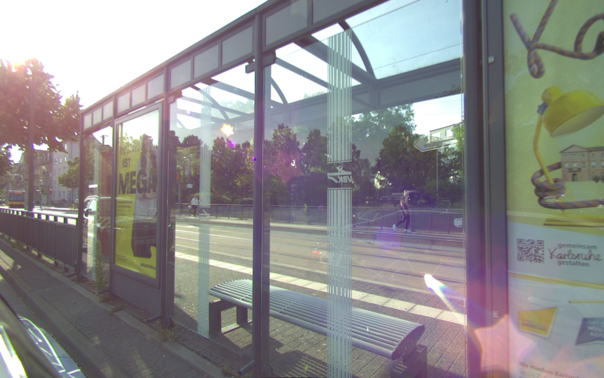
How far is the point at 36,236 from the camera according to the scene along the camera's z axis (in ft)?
22.3

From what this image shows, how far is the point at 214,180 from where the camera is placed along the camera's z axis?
8.76 feet

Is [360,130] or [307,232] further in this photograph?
[307,232]

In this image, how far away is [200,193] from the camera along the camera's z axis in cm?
273

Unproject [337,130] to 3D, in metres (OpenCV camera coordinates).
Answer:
(0.21, -0.30, 1.69)

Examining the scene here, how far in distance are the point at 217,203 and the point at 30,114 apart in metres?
10.9

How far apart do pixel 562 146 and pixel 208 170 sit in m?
2.28

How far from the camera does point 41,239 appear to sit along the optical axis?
6.54m

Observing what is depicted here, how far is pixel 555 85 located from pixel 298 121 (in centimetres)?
327

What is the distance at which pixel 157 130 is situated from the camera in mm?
3255

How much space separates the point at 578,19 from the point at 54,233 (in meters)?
7.44

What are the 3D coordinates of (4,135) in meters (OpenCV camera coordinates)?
(-9.07, -1.58, 9.74)

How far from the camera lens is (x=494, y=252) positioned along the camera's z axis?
8.90m

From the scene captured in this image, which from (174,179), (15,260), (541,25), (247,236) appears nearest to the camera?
(541,25)

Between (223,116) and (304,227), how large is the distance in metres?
9.62

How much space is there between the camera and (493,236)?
1111cm

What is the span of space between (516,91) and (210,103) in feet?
7.22

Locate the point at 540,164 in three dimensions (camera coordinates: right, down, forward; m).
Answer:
(0.86, -0.08, 1.11)

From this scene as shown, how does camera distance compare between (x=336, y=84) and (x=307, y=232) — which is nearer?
(x=336, y=84)

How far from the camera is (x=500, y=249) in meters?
8.92

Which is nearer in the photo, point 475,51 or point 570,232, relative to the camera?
point 475,51

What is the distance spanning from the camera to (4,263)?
6.42m

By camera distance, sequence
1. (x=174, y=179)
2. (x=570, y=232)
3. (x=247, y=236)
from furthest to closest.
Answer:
(x=247, y=236), (x=570, y=232), (x=174, y=179)
